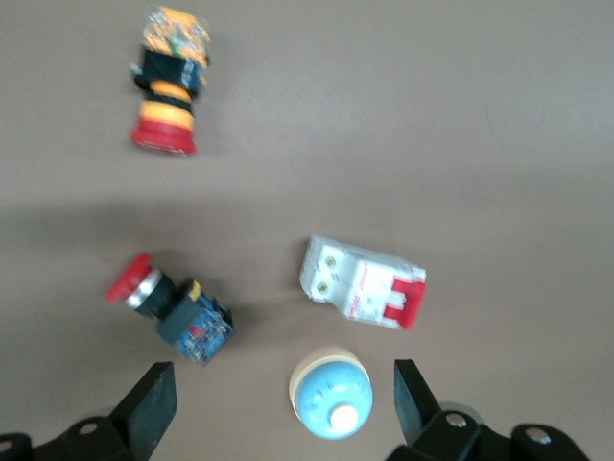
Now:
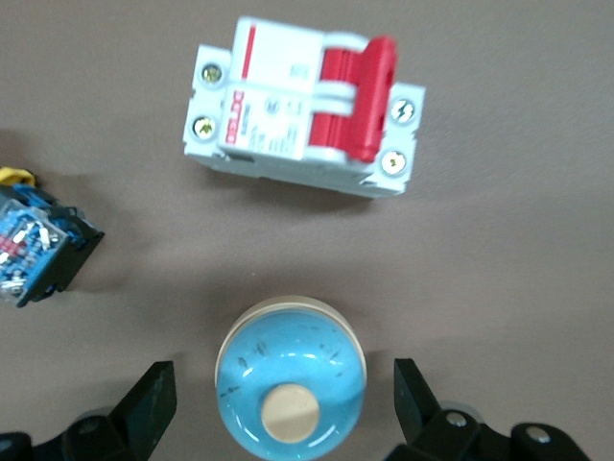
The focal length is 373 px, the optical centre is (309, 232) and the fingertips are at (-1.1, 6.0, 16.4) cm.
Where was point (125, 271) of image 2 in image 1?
[240, 334]
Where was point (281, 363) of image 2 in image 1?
[339, 393]
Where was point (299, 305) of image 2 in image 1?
[343, 358]
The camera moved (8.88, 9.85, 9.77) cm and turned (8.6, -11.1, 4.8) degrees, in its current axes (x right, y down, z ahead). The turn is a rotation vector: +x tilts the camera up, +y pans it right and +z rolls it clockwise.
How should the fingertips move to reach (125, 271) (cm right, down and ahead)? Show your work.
In image 1: (240, 334)
Lens distortion: small
Without the rotation = (240, 334) rotated by (-8.6, 11.1, -4.8) degrees = (323, 398)
Parallax in x = 323 - 125 = 198 px
Pixels from centre = 323 - 309 = 14 px
Depth = (focal length × move right - pixels from centre × move ahead) / parallax = (373 × 8.88 - 14 × 9.77) / 198 = (3312.24 - 136.78) / 198 = 3175.46 / 198 = 16.0 cm
Right of the camera = (x - centre x) × depth / focal length = (125 - 309) × 16.0 / 373 = -7.9 cm
Down from the camera = (y - centre y) × depth / focal length = (271 - 232) × 16.0 / 373 = 1.7 cm
From the fingertips = (right, down, depth) - fingertips = (-7.9, 1.7, 16.0) - (-1.1, 6.0, 16.4) = (-6.8, -4.3, -0.4) cm
Would closing now pinch that exact spot? no
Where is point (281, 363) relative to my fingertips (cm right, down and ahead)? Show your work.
In image 1: (339, 393)
Lens distortion: small
Without the rotation = (339, 393) rotated by (-8.6, 11.1, -4.8) degrees = (438, 466)
Parallax in x = 438 - 281 = 157 px
Pixels from centre = 438 - 309 = 129 px
Depth = (focal length × move right - pixels from centre × move ahead) / parallax = (373 × 8.88 - 129 × 9.77) / 157 = (3312.24 - 1260.33) / 157 = 2051.91 / 157 = 13.1 cm
Right of the camera = (x - centre x) × depth / focal length = (281 - 309) × 13.1 / 373 = -1.0 cm
Down from the camera = (y - centre y) × depth / focal length = (363 - 232) × 13.1 / 373 = 4.6 cm
From the fingertips = (right, down, depth) - fingertips = (-1.0, 4.6, 13.1) - (-1.1, 6.0, 16.4) = (0.1, -1.4, -3.3) cm
Would closing now pinch that exact spot? maybe
